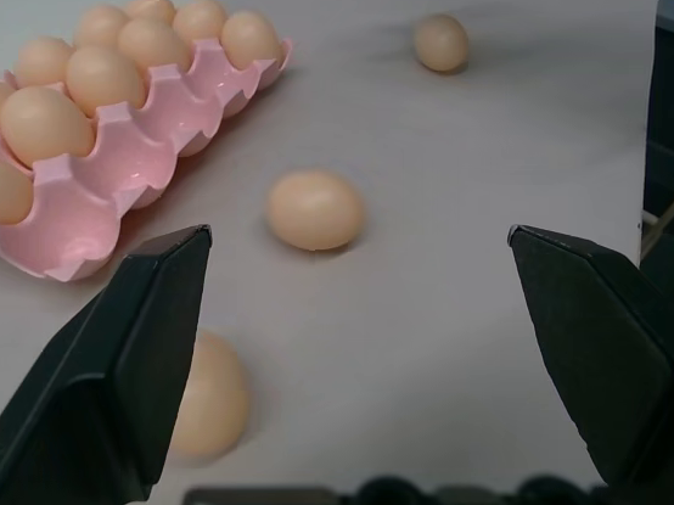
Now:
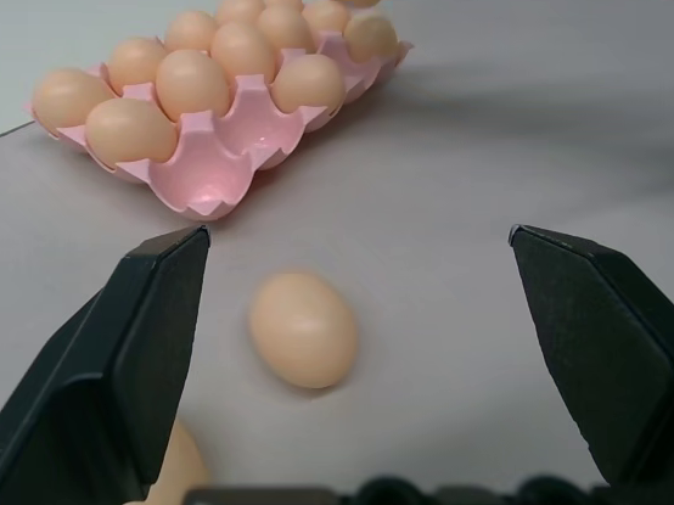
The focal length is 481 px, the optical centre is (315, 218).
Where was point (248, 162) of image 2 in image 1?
[114, 209]
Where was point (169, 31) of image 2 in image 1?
[17, 64]
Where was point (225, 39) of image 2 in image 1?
[81, 66]
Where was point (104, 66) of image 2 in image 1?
out of view
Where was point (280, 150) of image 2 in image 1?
[150, 187]
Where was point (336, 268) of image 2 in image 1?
[227, 310]
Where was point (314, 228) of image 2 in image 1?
hidden
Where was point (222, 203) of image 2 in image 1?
[85, 262]
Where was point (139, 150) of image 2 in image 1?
out of view
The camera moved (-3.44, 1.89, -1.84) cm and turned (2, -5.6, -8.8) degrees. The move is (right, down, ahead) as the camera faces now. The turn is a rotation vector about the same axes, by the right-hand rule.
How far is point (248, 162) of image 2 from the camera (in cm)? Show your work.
Match in image 1: (114, 209)
Lens distortion: small
With the camera's turn undone = (114, 209) rotated by (-2, 5.6, 8.8) degrees = (170, 200)
Disparity in x = 170 - 248 = -78 px
Pixels from centre = 170 - 315 = -145 px
Depth = (focal length * move right - pixels from centre * move ahead) / disparity = (481 * (-3.44) - (-145) * (-1.84)) / (-78) = (-1654.64 - 266.8) / (-78) = -1921.44 / (-78) = 24.6 cm
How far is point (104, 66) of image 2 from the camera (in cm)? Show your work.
Match in image 1: out of view, so can't triangulate
Depth ~ 28.7 cm
